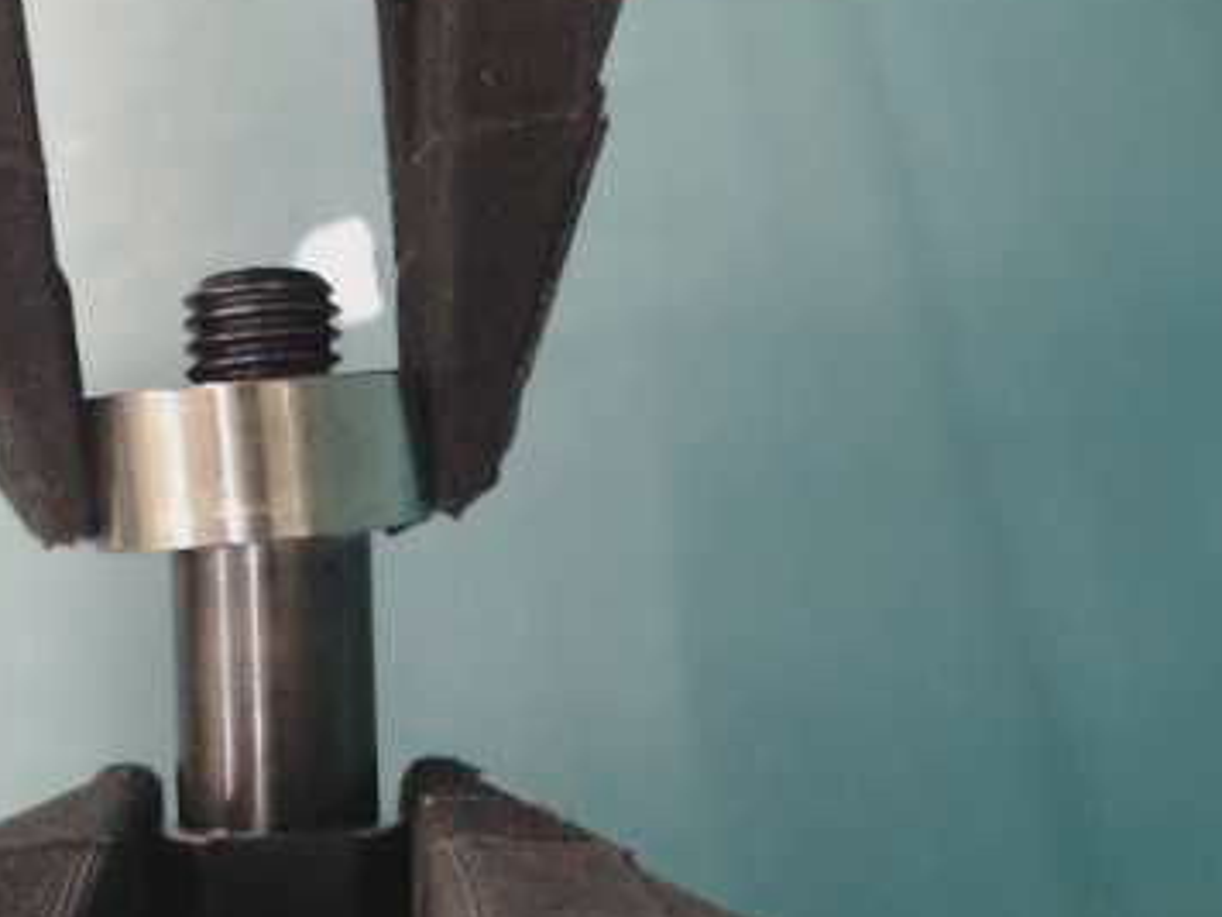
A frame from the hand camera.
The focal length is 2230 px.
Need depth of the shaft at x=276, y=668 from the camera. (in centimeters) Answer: The depth of the shaft at x=276, y=668 is 15.8 cm.
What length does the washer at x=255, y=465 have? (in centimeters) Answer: Based on the photo, the length of the washer at x=255, y=465 is estimated at 2.2 cm.
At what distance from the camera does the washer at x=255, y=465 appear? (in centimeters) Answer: The depth of the washer at x=255, y=465 is 15.5 cm.
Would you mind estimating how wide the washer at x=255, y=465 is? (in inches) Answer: The width across the washer at x=255, y=465 works out to 0.4 in.
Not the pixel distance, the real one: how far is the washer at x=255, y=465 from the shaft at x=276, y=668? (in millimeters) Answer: The shaft at x=276, y=668 lies at a distance from the washer at x=255, y=465 of about 14 mm.
